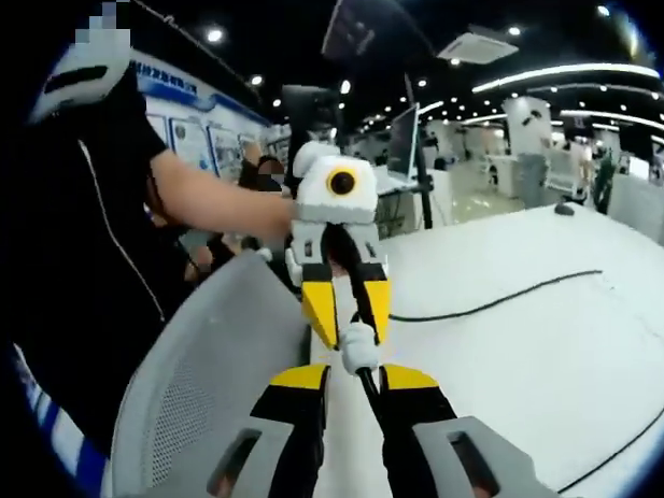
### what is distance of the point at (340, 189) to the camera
0.205 metres

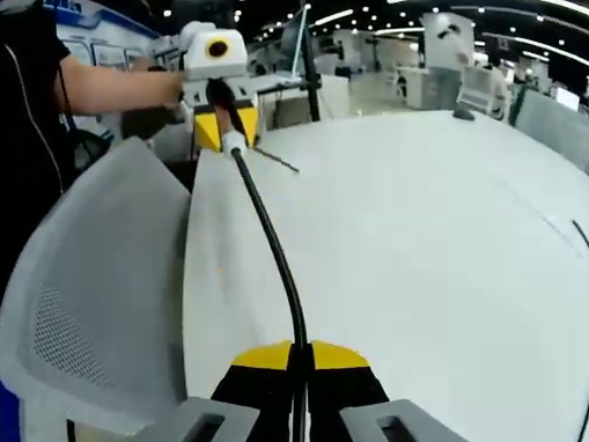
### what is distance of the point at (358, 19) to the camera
4.300 metres

